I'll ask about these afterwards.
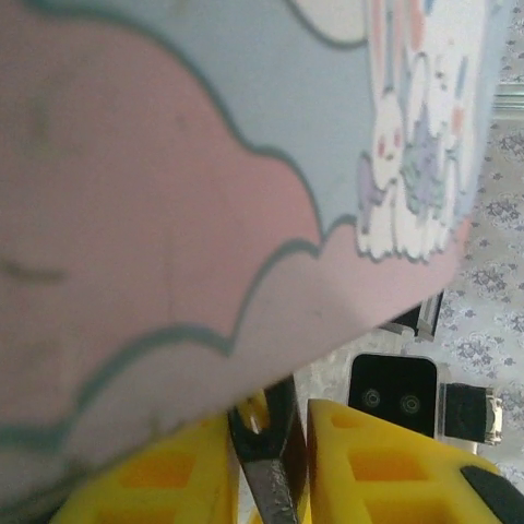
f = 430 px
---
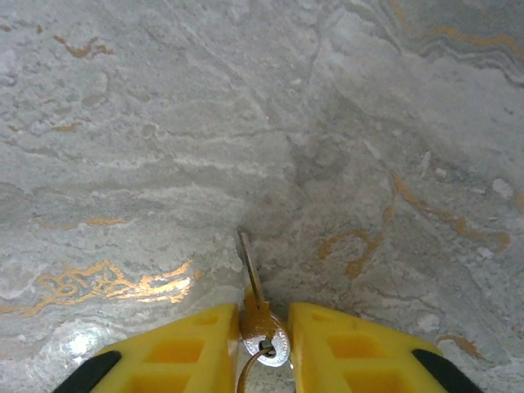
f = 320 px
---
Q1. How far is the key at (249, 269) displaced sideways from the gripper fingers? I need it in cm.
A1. 0.5cm left

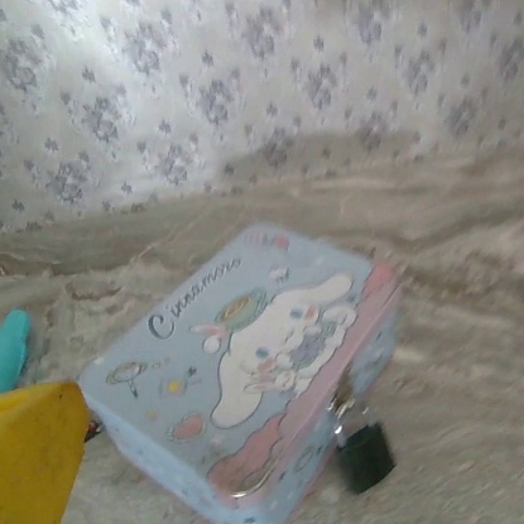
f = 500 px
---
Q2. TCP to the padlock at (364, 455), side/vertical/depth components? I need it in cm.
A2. 2.0cm right, 17.6cm down and 13.3cm forward

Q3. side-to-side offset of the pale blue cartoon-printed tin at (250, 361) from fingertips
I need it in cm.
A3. 4.5cm left

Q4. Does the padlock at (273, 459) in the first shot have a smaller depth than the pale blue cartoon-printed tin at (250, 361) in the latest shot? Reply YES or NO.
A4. YES

